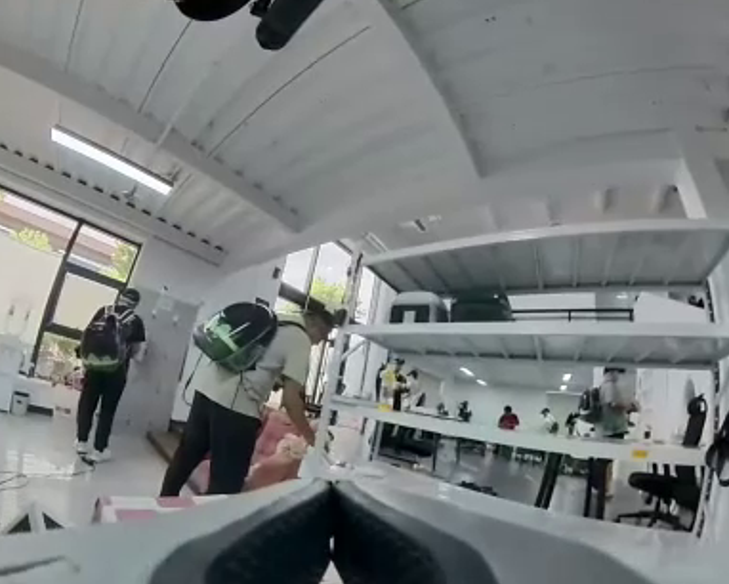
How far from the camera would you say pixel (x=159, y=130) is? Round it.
Approx. 79 inches
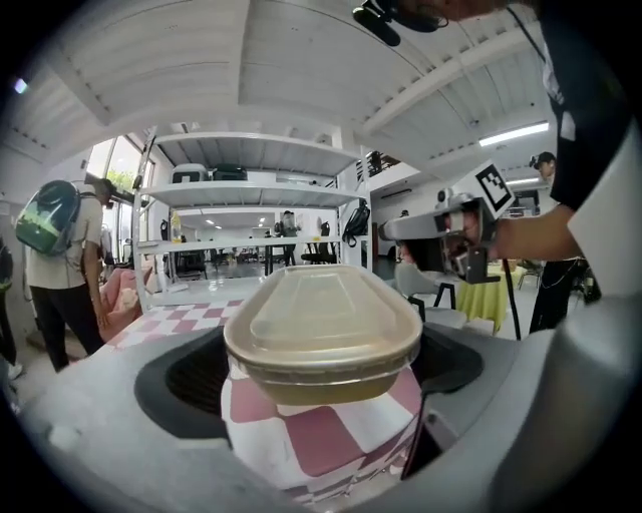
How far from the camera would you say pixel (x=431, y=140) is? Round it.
Approx. 85 inches
